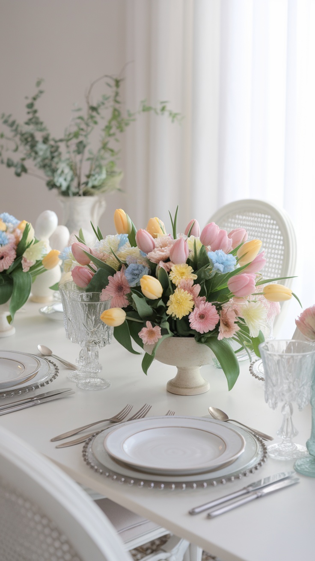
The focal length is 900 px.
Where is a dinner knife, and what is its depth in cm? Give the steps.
Position in the image: (243, 491)
Edge pixels: (189, 512), (293, 471)
Apparent size = √((293 − 189)² + (512 − 471)²) = 112 px
True size ≈ 18.9 cm
Distance = focal length × true size / apparent size = 900 × 18.9 / 112 = 151.9 cm
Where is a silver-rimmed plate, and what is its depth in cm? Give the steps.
Position in the image: (174, 481)
Edge pixels: (90, 466), (265, 461)
Apparent size = √((265 − 90)² + (466 − 461)²) = 175 px
True size ≈ 30.3 cm
Distance = focal length × true size / apparent size = 900 × 30.3 / 175 = 155.8 cm
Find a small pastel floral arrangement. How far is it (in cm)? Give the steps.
Position in the image: (179, 287)
Edge pixels: (61, 255), (277, 312)
Apparent size = √((277 − 61)² + (312 − 255)²) = 223 px
True size ≈ 46.5 cm
Distance = focal length × true size / apparent size = 900 × 46.5 / 223 = 187.7 cm
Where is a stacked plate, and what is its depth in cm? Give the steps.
Position in the image: (174, 445)
Edge pixels: (103, 443), (244, 447)
Apparent size = √((244 − 103)² + (447 − 443)²) = 141 px
True size ≈ 25.4 cm
Distance = focal length × true size / apparent size = 900 × 25.4 / 141 = 162.1 cm
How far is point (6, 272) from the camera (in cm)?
234.1
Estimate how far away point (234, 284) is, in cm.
180.5
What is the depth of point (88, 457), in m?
1.594
